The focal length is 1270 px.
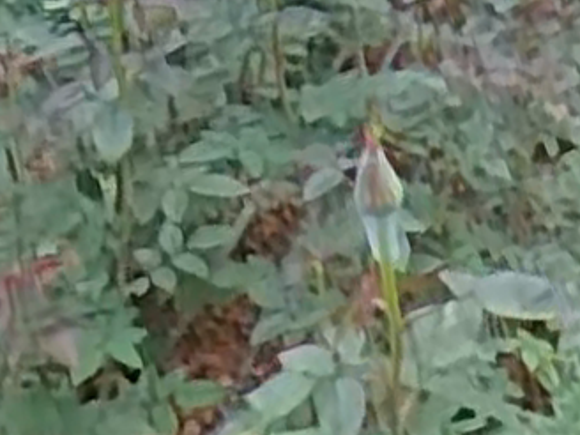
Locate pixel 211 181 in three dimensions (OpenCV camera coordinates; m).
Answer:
(-0.067, -0.032, 1.111)

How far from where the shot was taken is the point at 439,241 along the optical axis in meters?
1.450

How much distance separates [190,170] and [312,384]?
60.8 centimetres

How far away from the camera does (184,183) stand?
1159mm

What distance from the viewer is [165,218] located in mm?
1225

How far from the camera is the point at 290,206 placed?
203.8 cm

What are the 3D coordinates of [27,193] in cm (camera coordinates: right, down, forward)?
(-24.3, -2.4, 122.1)

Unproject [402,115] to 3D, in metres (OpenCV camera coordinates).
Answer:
(0.127, -0.115, 1.430)

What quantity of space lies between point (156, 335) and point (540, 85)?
59.7 centimetres

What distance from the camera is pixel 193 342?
1.685m

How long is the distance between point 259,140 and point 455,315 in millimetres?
767

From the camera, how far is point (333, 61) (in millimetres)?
2318

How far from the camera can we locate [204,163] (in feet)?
4.028

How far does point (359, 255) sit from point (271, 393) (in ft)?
1.850

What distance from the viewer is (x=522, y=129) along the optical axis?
162.3cm

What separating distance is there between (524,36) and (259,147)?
20.29 inches

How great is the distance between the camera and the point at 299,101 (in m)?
1.365

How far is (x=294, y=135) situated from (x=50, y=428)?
0.398 meters
